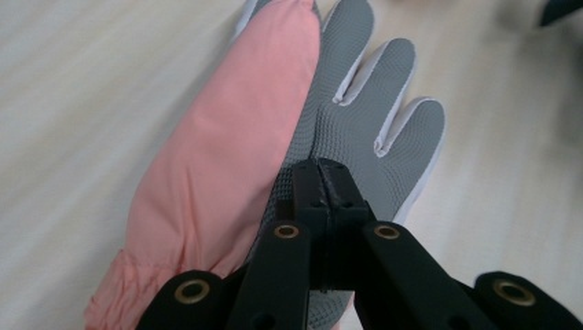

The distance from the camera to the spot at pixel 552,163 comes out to 18.4 cm.
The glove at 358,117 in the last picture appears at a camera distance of 14.2 cm.
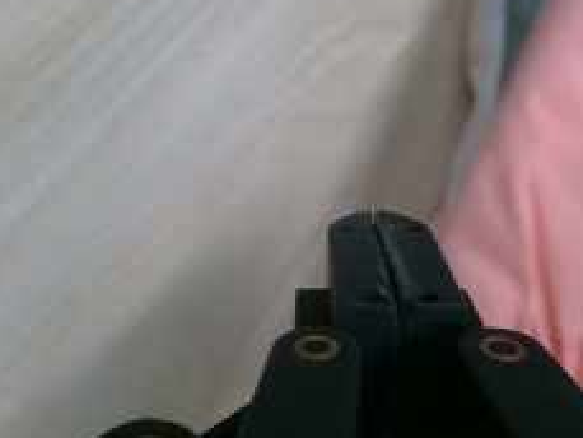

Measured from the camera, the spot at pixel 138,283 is 13.5 cm away.
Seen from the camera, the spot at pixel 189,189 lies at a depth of 14.4 cm.
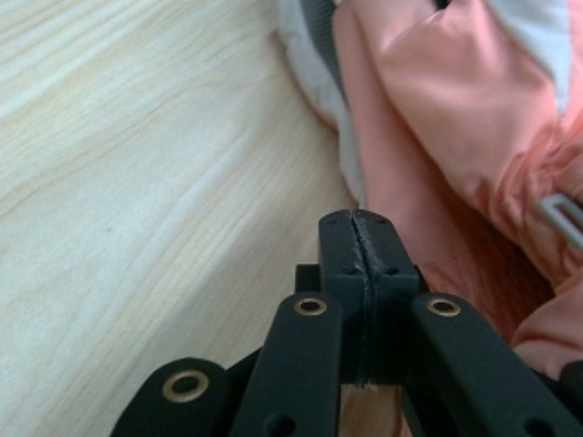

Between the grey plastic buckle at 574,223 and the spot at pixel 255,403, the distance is 8.9 cm.
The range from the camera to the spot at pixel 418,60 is 13.3 cm.
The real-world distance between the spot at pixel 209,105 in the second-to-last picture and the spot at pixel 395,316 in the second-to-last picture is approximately 9.3 cm.
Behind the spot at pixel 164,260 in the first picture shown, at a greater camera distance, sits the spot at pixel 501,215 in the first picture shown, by 6.9 cm.
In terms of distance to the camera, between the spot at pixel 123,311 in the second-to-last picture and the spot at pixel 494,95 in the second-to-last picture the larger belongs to the spot at pixel 494,95 in the second-to-last picture.
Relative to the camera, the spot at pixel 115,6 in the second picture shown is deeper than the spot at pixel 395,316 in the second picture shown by 7.6 cm.
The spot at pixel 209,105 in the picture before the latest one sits 15.1 cm from the camera.
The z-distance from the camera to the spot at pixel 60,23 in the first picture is 14.5 cm.
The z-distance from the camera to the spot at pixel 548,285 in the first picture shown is 15.7 cm.
